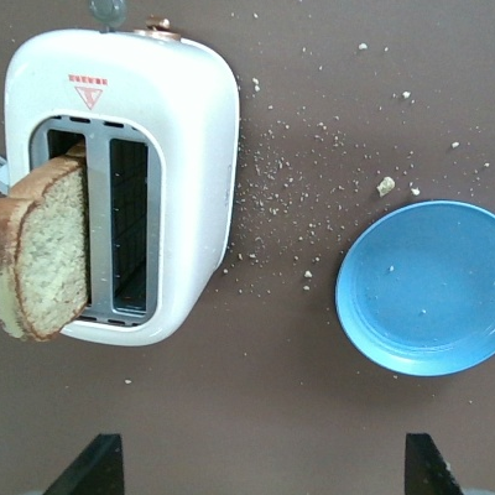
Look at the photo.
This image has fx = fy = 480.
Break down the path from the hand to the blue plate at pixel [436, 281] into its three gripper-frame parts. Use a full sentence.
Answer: The fingertips will meet the blue plate after a gripper-frame move of 156 millimetres right, 13 millimetres up and 340 millimetres forward.
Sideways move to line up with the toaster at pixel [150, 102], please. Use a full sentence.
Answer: The lateral shift required before the jaws line up with the toaster is 80 millimetres left.
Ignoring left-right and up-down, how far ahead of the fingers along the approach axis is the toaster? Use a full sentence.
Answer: In the pointing direction, the distance still to close between the jaws and the toaster is 144 millimetres.
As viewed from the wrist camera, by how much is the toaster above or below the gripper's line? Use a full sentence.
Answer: The tool-frame vertical offset from the gripper line to the toaster comes out to 149 millimetres up.
